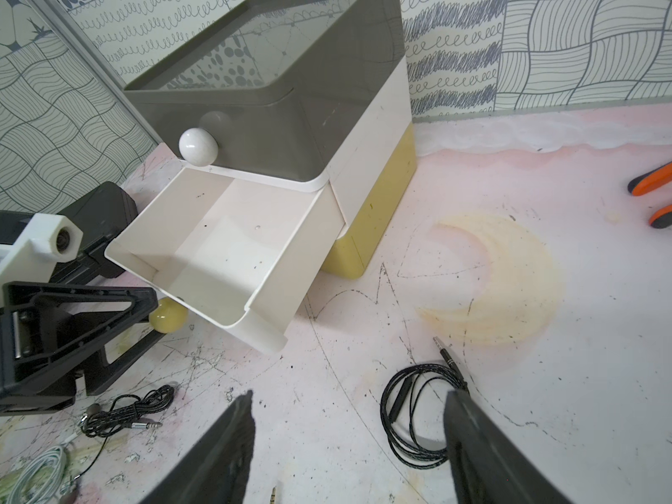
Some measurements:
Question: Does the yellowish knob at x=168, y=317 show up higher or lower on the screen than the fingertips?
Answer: higher

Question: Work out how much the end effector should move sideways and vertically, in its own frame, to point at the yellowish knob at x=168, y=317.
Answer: left by 0.151 m, down by 0.066 m

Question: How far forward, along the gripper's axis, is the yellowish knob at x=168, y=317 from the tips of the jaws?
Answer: 0.121 m

